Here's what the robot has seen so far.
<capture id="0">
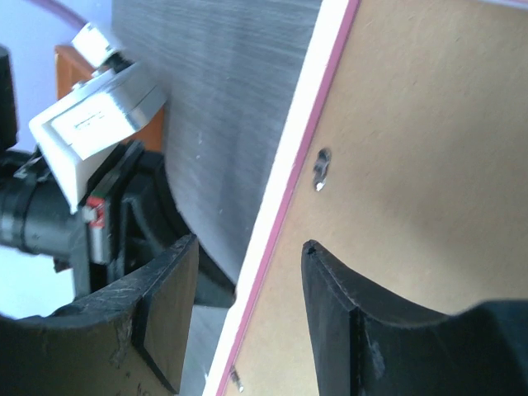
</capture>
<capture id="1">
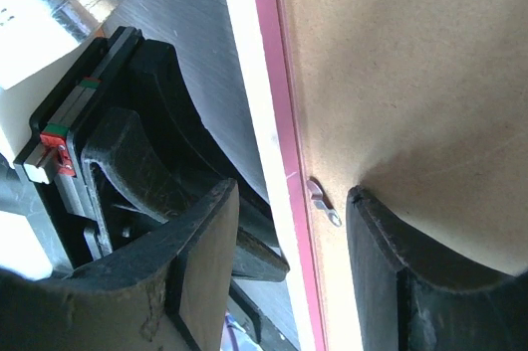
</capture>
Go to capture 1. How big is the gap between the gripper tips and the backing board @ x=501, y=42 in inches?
I'd put it at 3.4 inches.

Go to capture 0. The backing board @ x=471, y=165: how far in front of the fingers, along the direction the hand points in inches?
0.9 inches forward.

